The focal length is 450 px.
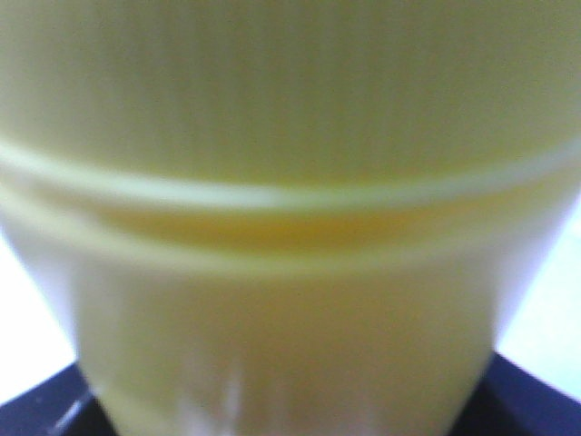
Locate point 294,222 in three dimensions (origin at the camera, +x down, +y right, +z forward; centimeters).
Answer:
(0.3, 0.1, 9.6)

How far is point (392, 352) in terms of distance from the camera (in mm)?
65

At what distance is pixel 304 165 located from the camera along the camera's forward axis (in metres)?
0.106

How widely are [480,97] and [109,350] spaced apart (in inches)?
4.07

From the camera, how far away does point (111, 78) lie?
0.102m

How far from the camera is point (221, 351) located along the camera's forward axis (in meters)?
0.066

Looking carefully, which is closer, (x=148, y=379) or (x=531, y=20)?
(x=148, y=379)

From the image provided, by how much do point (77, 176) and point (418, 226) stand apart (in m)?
0.084

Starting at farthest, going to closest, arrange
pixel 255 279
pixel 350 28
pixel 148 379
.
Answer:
pixel 350 28 → pixel 255 279 → pixel 148 379

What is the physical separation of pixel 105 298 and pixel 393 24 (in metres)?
0.086

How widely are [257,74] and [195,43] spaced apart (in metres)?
0.015

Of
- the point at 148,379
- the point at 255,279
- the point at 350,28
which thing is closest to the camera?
the point at 148,379

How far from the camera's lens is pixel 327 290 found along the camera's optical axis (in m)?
0.079

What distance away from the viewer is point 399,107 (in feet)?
0.359

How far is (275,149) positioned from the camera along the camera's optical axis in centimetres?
10.4

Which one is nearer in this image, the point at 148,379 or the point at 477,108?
the point at 148,379

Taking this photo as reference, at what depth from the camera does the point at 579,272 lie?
8.83 inches

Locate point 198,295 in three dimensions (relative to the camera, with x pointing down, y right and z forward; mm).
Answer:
(15, -15, 77)

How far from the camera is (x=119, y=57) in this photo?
0.100 metres

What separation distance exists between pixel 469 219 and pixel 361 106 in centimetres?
4.2

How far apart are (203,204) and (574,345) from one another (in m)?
0.180

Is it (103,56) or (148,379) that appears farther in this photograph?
(103,56)

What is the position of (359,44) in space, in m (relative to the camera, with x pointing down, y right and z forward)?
(-0.037, 0.016, 0.103)
